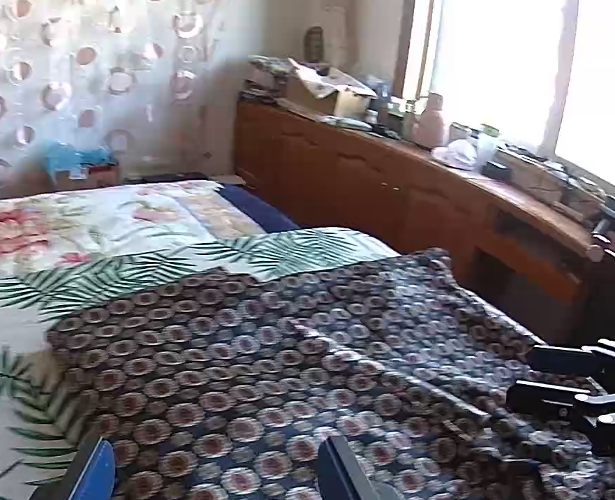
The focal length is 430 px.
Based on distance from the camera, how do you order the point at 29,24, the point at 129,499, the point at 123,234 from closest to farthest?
the point at 129,499
the point at 123,234
the point at 29,24

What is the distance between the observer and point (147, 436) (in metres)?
0.204

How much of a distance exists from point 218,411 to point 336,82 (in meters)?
1.970

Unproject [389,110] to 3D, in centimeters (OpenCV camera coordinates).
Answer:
(40.3, -66.4, 195.4)

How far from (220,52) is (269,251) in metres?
1.967

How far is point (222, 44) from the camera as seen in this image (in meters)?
2.089

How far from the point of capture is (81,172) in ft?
5.629

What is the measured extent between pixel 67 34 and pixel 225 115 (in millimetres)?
958

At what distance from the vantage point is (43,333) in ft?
0.940

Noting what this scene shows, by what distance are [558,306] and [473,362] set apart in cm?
117.1

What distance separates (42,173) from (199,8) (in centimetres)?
114.8

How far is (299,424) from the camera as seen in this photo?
0.232 meters

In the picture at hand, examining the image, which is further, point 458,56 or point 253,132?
point 253,132

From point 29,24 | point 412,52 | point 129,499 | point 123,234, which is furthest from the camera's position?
point 412,52

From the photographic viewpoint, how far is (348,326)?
363 millimetres

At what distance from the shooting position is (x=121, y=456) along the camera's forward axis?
0.194 meters

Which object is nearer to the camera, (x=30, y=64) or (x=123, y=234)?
(x=123, y=234)

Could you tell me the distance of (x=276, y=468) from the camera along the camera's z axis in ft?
0.654

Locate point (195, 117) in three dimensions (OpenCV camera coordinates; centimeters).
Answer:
(-55.5, -71.7, 216.4)

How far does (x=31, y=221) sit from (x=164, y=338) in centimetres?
106.7

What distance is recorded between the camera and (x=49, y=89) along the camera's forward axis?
165.6cm

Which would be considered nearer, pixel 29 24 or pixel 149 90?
pixel 29 24

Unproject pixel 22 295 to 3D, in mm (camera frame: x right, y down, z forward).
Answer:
(-253, 31, 326)
